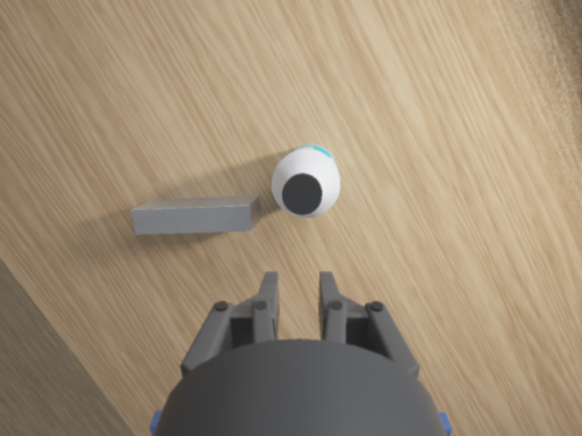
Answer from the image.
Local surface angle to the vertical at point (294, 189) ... 90 deg
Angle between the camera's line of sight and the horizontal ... 75 deg
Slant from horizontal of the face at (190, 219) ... 0 deg
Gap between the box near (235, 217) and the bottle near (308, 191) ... 37 mm
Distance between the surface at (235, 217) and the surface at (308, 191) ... 137 mm
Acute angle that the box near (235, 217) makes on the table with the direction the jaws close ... 3 deg
